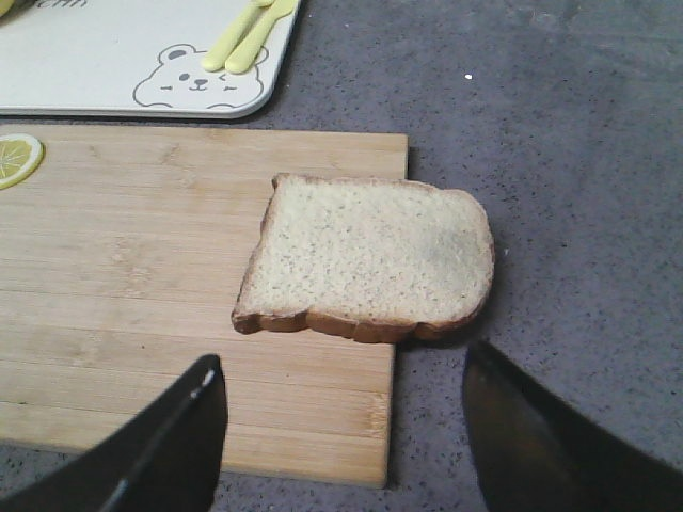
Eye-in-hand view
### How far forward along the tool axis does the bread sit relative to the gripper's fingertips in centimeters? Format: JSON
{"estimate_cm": 17.5}

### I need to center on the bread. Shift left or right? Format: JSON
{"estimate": "right"}

